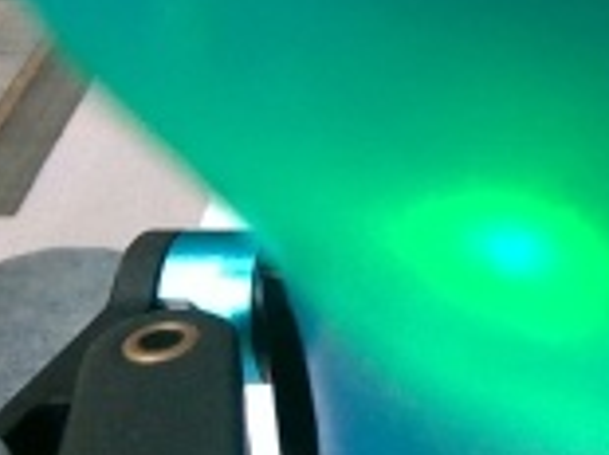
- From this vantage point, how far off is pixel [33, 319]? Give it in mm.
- 351 millimeters
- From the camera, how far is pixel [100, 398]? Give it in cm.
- 7.5 centimeters
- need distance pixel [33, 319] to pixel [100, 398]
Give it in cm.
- 28.8 centimeters
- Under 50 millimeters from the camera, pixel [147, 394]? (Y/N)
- N
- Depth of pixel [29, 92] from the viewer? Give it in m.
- 1.471 meters
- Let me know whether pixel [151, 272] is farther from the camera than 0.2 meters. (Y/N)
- N
